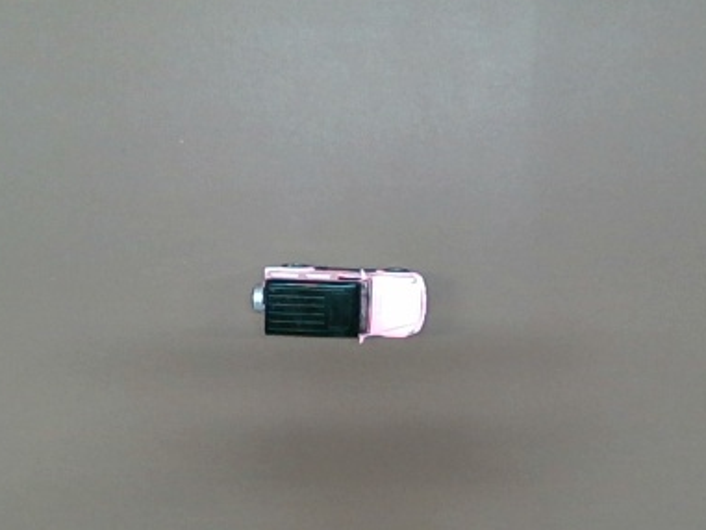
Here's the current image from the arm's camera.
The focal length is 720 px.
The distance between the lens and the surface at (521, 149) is 561 mm.
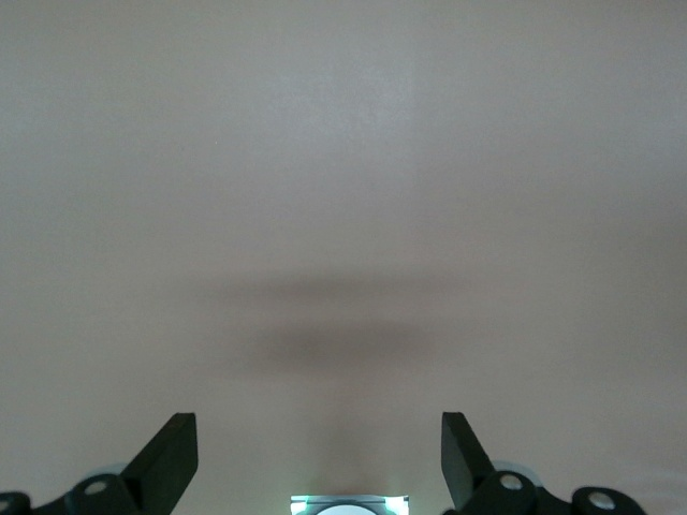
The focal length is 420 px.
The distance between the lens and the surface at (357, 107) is 563 mm.
